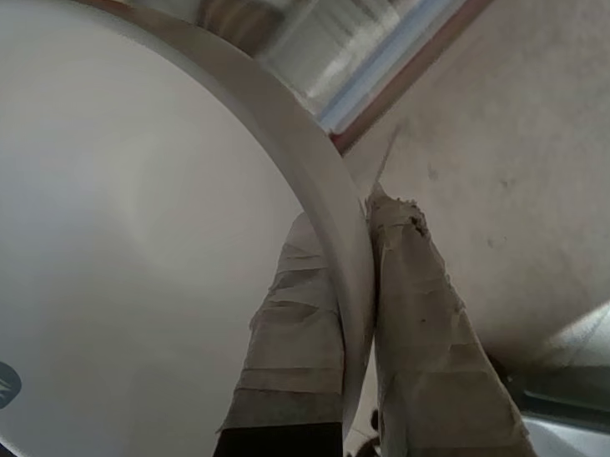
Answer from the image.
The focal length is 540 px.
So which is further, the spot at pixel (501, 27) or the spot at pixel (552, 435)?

the spot at pixel (501, 27)

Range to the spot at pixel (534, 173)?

63.5 centimeters

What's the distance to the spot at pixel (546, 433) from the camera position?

47.7 centimeters

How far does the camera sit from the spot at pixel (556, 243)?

65.3 centimeters

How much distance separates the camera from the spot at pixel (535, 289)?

68.2 centimeters

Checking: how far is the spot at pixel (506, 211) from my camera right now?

66.3 centimeters

